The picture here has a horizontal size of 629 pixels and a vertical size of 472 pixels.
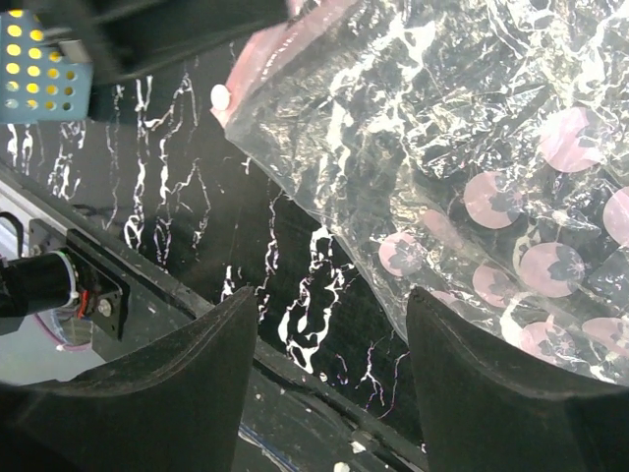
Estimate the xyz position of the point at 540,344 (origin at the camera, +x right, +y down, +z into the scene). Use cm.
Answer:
(12.3, 5.9, 22.4)

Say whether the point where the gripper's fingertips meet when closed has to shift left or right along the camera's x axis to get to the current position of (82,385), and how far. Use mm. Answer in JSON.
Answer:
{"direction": "left", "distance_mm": 40}

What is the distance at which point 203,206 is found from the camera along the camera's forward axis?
1.186 ft

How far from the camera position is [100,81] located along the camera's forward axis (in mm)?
173

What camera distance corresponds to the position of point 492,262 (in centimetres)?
23.2

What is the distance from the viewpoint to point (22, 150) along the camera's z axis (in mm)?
534

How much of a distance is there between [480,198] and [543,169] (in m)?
0.035

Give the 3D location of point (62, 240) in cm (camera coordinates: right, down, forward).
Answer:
(-29.3, 0.5, 50.9)

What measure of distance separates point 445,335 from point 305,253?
21.4 centimetres

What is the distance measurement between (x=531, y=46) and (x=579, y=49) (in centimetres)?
2.2

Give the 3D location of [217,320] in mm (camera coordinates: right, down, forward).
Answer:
(-25, 22, 111)

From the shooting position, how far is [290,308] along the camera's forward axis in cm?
32.5

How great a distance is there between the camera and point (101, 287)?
0.471m

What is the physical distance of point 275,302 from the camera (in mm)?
332

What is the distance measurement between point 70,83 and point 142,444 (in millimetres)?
428

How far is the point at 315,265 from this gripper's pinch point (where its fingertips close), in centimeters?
15.5

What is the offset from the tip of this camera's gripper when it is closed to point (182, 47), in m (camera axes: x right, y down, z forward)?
(-0.061, -0.099, 0.031)

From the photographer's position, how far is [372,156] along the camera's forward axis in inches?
10.40

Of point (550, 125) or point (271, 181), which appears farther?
point (271, 181)

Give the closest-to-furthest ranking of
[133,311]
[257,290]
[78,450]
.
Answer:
[78,450] < [257,290] < [133,311]

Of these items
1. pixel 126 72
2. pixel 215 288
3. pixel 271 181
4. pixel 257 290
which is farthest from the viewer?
pixel 215 288

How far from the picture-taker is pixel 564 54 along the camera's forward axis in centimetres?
19.7

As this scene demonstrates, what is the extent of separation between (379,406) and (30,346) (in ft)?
1.840

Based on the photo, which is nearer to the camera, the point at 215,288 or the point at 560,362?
the point at 560,362

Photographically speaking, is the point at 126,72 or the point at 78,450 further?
the point at 126,72

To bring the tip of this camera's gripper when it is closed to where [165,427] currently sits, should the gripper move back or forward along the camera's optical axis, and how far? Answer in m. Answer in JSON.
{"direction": "back", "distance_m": 0.077}

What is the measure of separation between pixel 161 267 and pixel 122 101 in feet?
0.518
